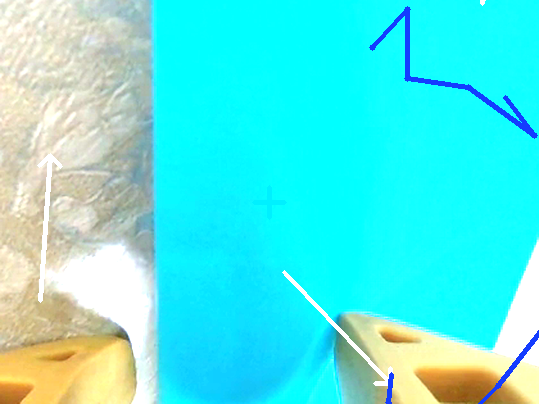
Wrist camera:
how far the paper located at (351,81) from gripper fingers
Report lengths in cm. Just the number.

5.3

